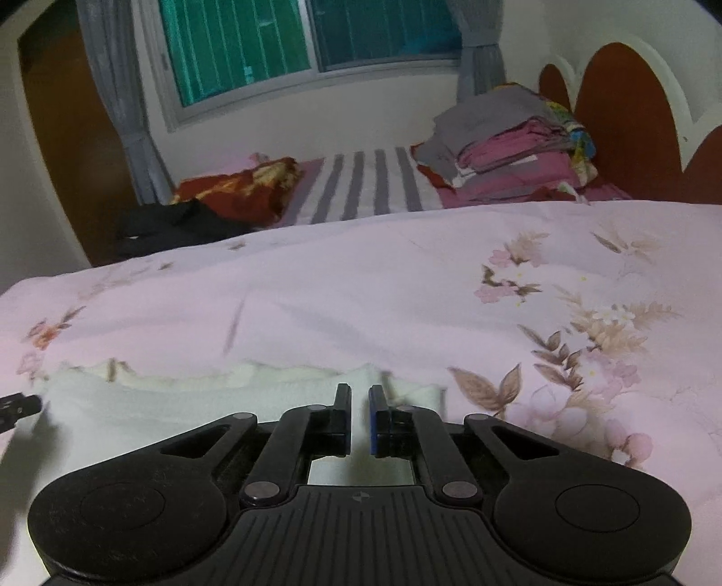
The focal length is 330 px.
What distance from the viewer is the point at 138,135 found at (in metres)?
1.425

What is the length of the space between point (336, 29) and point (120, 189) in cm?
163.1

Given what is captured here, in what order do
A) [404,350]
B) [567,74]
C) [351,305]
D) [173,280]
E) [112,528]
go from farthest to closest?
[567,74] > [173,280] > [351,305] > [404,350] > [112,528]

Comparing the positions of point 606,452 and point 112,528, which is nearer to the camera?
point 112,528

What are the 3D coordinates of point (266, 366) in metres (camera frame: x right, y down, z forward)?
(-0.066, 0.040, 0.233)

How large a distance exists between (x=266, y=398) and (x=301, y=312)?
8.6 centimetres

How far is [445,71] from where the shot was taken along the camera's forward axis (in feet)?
4.471

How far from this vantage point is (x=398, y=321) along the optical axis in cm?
25.4

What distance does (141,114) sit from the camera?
1386mm

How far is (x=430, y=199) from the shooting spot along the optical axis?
103.0cm

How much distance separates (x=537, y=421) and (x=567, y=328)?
85 mm

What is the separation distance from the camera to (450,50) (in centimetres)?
132.3

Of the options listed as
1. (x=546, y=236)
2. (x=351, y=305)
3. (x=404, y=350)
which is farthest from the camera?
(x=546, y=236)

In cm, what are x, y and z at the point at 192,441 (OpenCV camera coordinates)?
(-4.2, 3.3, 7.3)

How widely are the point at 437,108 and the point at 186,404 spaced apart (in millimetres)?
1778

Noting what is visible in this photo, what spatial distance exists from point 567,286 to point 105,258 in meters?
2.773

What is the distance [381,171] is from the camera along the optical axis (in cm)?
131.5

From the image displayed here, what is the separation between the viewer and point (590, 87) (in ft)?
2.804

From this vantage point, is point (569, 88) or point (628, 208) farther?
point (569, 88)

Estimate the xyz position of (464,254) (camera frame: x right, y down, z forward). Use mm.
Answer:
(99, -53, 301)

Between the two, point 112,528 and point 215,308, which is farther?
point 215,308

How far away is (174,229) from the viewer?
965 mm

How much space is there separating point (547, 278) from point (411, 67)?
1649mm
